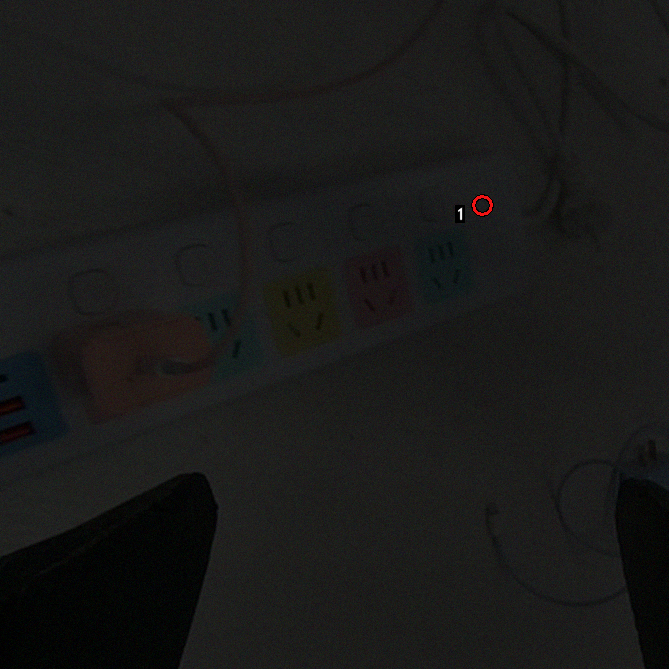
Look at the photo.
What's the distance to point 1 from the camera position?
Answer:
39.0 cm.
